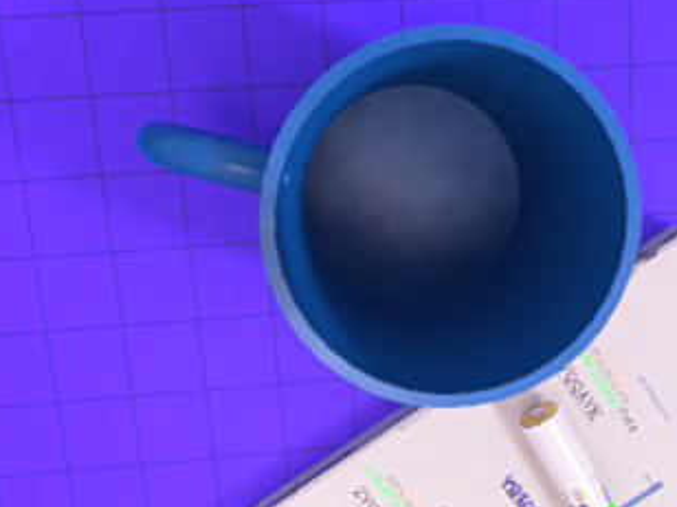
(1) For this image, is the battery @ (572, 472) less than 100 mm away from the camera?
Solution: no
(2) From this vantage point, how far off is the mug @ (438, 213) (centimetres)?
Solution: about 23.9 cm
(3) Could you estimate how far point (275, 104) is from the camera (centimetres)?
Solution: about 23.8 cm
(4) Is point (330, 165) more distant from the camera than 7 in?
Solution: yes
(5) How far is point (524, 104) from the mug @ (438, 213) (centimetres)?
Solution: about 6.4 cm
